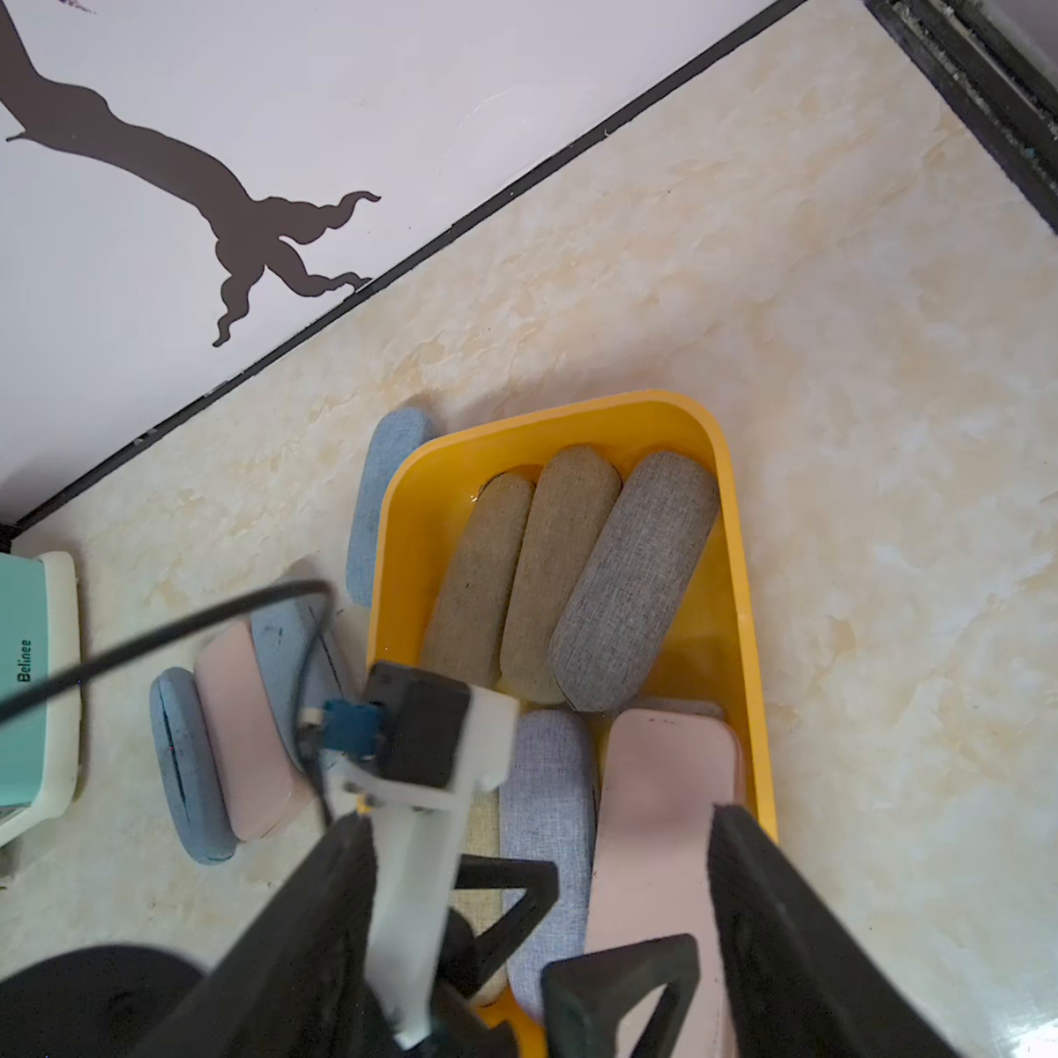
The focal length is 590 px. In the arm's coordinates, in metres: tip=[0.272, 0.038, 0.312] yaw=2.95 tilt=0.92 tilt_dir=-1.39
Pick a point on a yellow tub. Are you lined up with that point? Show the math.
Yellow tub: pixel (635, 424)
Going straight down, the gripper lands at: (753, 792)
Error right in the picture ≈ -0.054 m
Error up in the picture ≈ 0.209 m
Picture right, in the arm's axes = (cos(yaw), sin(yaw)) = (cos(2.95), sin(2.95)) = (-0.982, 0.190)
Picture up, in the arm's axes = (-sin(yaw), cos(yaw)) = (-0.190, -0.982)
Move = error right × picture right + error up × picture up = -0.054 × (-0.982, 0.190) + 0.209 × (-0.190, -0.982) = (0.013, -0.215) m
Goal = tip + move = (0.272, 0.038) + (0.013, -0.215) = (0.285, -0.177) m
Distance to move = √(0.013² + (-0.215)²) = 0.215 m
Lined up (within 0.02 m)? 0.215 ≥ 0.02, so no
